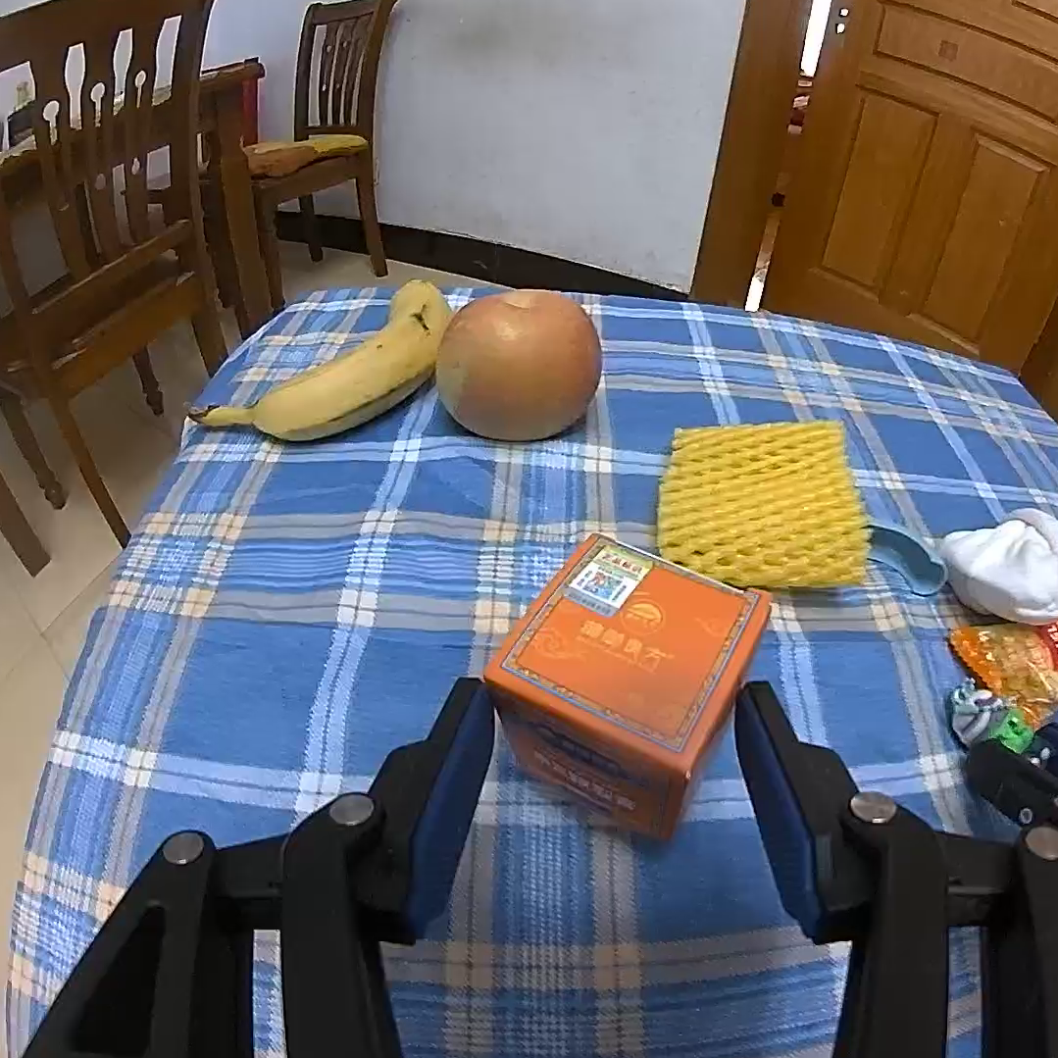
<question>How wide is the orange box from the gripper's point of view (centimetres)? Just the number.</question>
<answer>4.5</answer>
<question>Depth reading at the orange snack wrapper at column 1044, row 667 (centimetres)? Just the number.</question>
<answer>18.8</answer>
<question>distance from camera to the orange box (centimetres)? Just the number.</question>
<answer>11.0</answer>
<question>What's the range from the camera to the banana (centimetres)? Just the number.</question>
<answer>24.7</answer>
